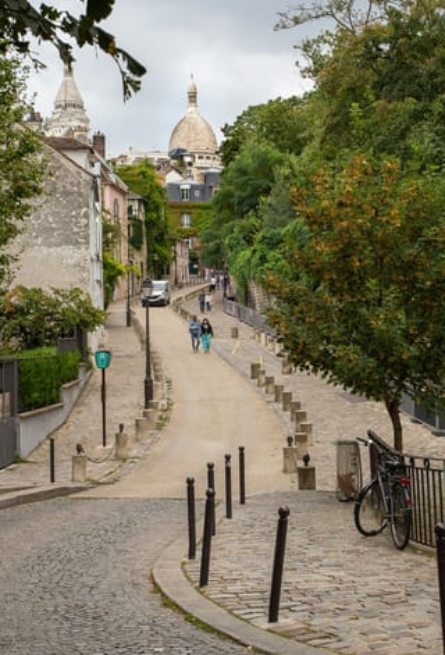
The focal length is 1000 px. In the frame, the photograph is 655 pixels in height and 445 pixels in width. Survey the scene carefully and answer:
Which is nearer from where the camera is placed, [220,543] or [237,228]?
[220,543]

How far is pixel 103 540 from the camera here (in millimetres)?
12390

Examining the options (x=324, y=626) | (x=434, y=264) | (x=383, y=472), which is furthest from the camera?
(x=434, y=264)

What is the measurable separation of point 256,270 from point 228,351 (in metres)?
10.9

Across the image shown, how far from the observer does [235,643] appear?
7.18 meters

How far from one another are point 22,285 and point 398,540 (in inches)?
1230

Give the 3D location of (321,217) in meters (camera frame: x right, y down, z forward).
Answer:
(1.61, -1.78, 16.14)

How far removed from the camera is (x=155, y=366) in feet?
140

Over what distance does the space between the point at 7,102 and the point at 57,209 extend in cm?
1894

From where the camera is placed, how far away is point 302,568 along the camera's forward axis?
31.9 feet

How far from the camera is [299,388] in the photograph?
124 ft

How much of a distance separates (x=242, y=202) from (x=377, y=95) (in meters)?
28.8

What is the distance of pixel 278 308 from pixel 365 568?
7604mm

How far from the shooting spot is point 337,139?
4418 cm

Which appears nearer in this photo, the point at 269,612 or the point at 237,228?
the point at 269,612

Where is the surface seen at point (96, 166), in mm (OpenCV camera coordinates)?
(-7801, -9998, 61528)

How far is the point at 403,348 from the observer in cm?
1495

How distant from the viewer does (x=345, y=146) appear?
42702mm

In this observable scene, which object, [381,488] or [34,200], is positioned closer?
[381,488]

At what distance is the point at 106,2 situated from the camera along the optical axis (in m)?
5.00

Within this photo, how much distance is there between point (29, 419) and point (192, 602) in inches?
737

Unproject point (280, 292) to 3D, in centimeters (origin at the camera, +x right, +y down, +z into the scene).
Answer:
(96, -58, 1670)

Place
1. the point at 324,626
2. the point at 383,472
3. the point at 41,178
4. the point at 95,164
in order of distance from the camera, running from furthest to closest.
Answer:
the point at 95,164
the point at 41,178
the point at 383,472
the point at 324,626
